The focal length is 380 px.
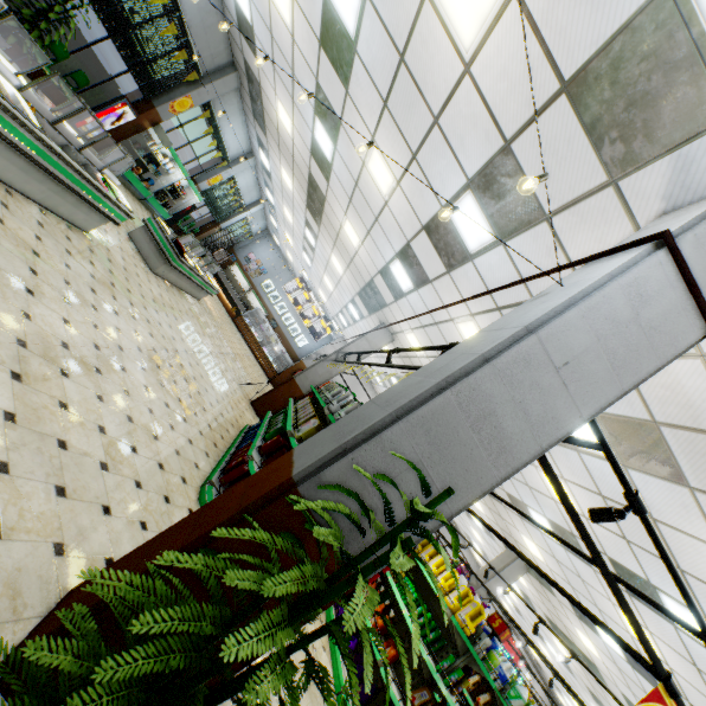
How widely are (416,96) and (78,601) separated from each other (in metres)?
5.98

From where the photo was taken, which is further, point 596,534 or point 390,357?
point 596,534

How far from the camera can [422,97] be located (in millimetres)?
4872

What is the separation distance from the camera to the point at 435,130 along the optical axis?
4.99 metres

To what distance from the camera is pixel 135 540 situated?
317 cm

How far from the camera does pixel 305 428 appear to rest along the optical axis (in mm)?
5365

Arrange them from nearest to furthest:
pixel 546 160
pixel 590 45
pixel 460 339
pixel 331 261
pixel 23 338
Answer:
pixel 590 45, pixel 23 338, pixel 546 160, pixel 460 339, pixel 331 261

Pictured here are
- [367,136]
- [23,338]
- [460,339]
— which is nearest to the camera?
[23,338]

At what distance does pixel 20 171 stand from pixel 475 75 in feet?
17.6

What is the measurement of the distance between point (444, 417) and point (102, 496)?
285 centimetres

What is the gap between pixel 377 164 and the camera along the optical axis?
6953 mm

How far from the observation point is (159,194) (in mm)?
14859

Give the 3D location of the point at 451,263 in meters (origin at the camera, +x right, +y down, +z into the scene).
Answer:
(1.71, -1.53, 6.48)

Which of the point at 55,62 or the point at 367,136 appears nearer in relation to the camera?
the point at 367,136

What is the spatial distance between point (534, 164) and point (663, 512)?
15.8 ft

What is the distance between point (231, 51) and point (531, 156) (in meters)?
11.6

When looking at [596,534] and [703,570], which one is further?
[596,534]

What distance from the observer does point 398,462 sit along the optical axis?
6.62ft

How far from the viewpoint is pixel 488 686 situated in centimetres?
838

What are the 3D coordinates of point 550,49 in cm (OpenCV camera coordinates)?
(164, -253, 313)

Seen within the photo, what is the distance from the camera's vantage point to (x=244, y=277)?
2634 centimetres

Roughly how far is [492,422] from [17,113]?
5.30m

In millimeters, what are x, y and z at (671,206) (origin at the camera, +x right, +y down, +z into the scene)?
(2506, -1150, 2948)
